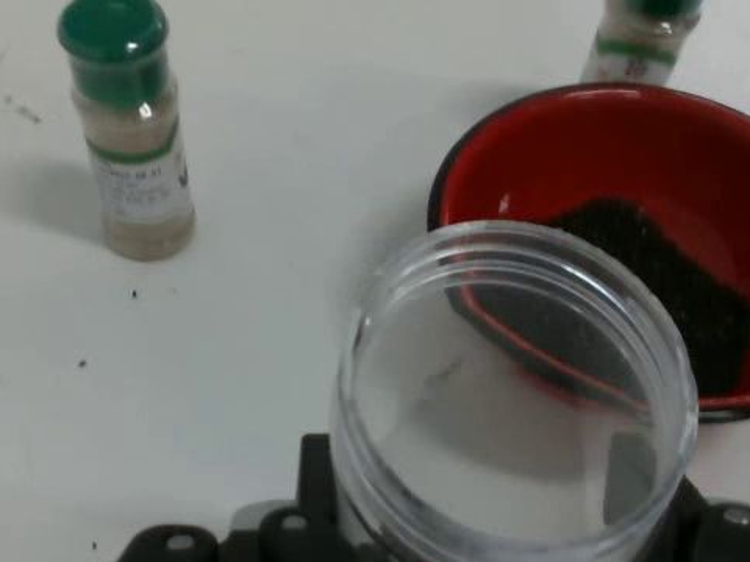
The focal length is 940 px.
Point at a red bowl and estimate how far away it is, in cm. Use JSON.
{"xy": [732, 191], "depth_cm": 37.3}
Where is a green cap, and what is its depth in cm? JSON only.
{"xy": [113, 39], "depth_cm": 31.2}
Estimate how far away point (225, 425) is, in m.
0.35
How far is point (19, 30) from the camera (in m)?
0.47
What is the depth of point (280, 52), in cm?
46.6
